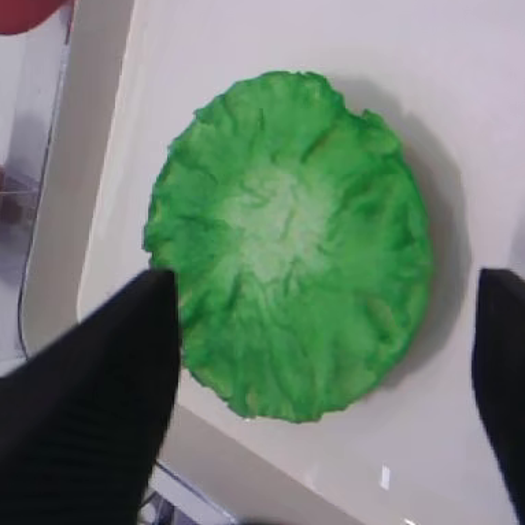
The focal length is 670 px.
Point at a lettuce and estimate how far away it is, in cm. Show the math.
Pixel: (289, 244)
Edge pixels: (237, 83), (344, 407)
Size in the image = sqrt((344 - 237)^2 + (407 - 83)^2) = 341 px
Actual size ≈ 11.6 cm
Depth = focal length * actual size / size in the image = 670 * 11.6 / 341 = 22.8 cm
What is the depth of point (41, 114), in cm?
34.2
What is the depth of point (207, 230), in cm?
24.6
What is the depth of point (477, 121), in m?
0.22
